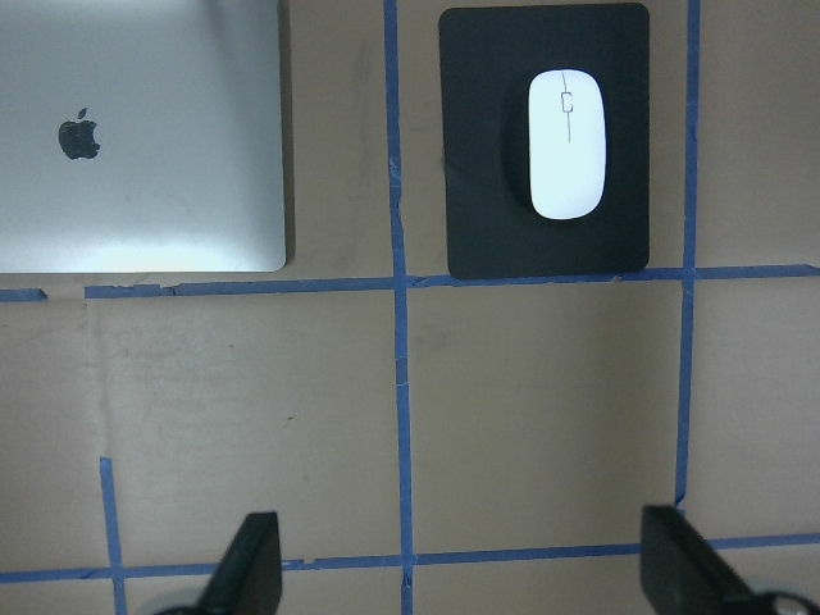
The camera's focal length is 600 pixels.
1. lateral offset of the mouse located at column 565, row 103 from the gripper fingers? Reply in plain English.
The side offset from the fingertips to the mouse located at column 565, row 103 works out to 10.2 cm to the right.
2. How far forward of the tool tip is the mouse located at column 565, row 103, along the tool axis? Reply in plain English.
Along where the gripper points, the separation between its tips and the mouse located at column 565, row 103 is 31.1 cm.
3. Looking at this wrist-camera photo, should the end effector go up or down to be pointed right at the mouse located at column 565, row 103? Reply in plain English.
In image space, the end effector points at the mouse located at column 565, row 103 after moving up.
